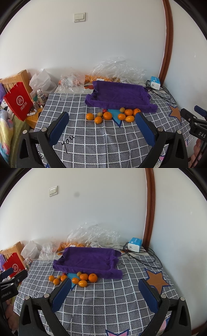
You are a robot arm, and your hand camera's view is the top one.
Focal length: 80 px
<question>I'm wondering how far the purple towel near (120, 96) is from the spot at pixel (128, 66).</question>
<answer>approx. 27.4 centimetres</answer>
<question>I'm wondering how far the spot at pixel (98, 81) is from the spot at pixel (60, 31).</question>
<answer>approx. 52.2 centimetres</answer>
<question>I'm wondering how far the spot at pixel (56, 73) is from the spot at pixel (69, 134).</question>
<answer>approx. 57.9 centimetres</answer>
